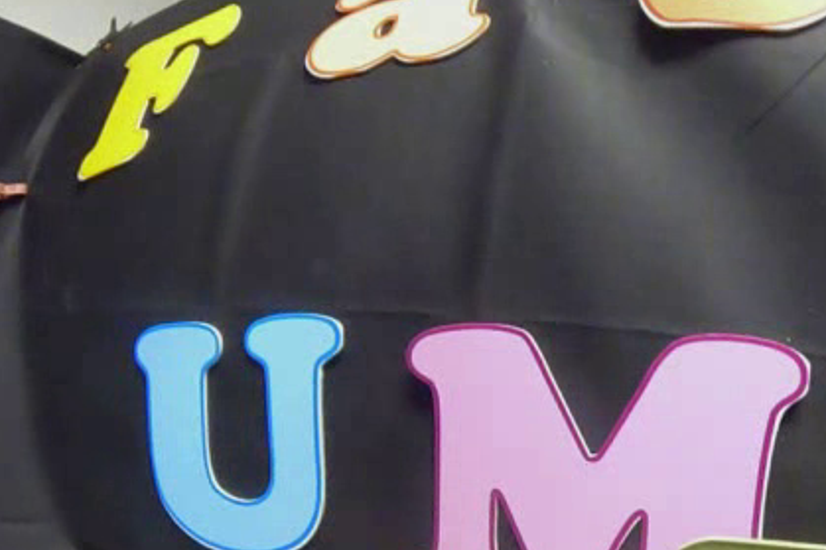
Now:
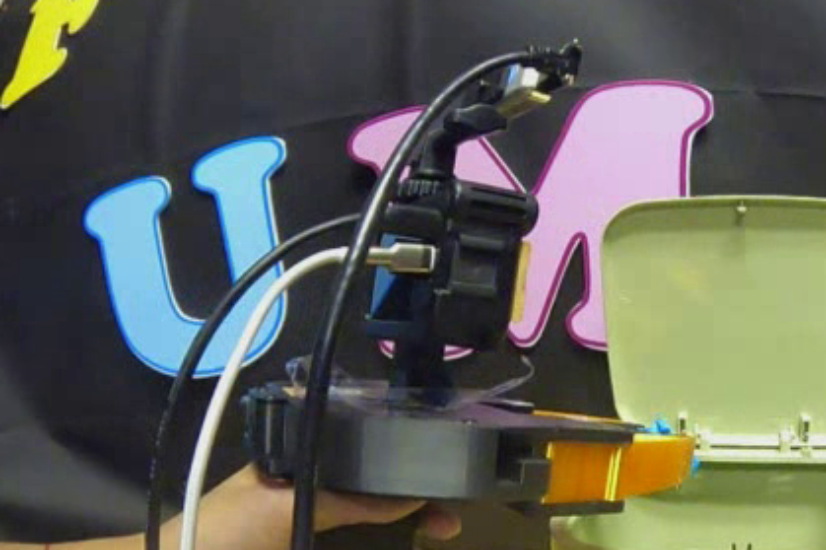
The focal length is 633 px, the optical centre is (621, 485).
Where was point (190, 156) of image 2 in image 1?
[246, 313]
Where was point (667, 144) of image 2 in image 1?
[752, 423]
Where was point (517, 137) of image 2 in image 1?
[589, 380]
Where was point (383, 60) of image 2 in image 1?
[457, 249]
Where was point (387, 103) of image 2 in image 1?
[454, 308]
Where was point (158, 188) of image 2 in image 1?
[210, 339]
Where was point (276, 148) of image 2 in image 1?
[334, 333]
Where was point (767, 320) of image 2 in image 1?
out of view
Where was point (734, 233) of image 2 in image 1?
out of view
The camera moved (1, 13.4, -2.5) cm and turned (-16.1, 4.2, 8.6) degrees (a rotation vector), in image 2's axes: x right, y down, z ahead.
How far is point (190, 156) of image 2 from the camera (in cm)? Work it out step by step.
In image 1: (246, 313)
Lens distortion: too large to triangulate
Depth by eye ≈ 47.7 cm
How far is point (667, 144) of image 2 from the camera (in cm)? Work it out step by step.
In image 1: (752, 423)
Lens distortion: too large to triangulate
Depth by eye ≈ 48.8 cm
